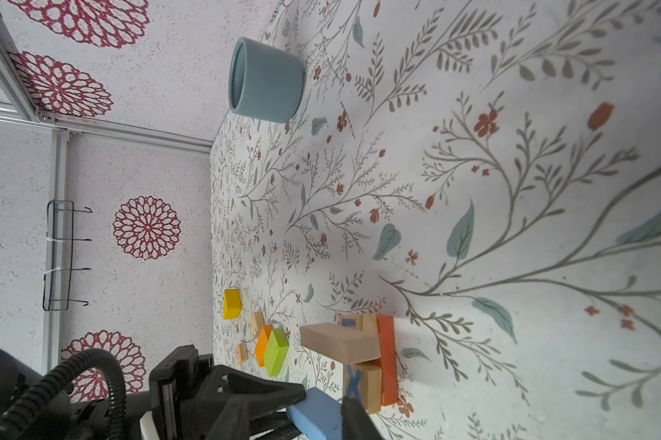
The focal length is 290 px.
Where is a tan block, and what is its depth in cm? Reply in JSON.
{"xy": [350, 346], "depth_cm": 18.1}
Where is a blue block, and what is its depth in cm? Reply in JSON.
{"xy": [315, 415], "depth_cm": 19.4}
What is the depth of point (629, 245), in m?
0.114
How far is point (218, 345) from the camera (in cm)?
72.9
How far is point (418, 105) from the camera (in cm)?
20.3
